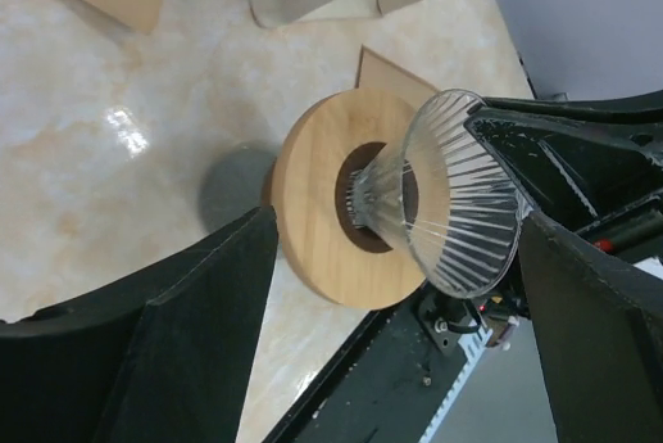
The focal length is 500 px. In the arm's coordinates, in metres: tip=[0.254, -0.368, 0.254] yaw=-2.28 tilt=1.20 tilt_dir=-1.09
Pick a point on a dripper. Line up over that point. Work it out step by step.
Dripper: at (462, 191)
Going straight down, the gripper lands at: (138, 237)
Offset right in the image ≈ 0.120 m
Offset up in the image ≈ 0.025 m
Image right, in the arm's axes = (cos(yaw), sin(yaw)) = (cos(-2.28), sin(-2.28)) = (-0.651, -0.759)
Image up, in the arm's axes = (-sin(yaw), cos(yaw)) = (0.759, -0.651)
Move = offset right × image right + offset up × image up = 0.120 × (-0.651, -0.759) + 0.025 × (0.759, -0.651) = (-0.059, -0.107) m
Target = tip + move = (0.254, -0.368) + (-0.059, -0.107) = (0.195, -0.475) m
Length of the move = √((-0.059)² + (-0.107)²) = 0.122 m
Already lined up (within 0.02 m)? 0.122 ≥ 0.02, so no
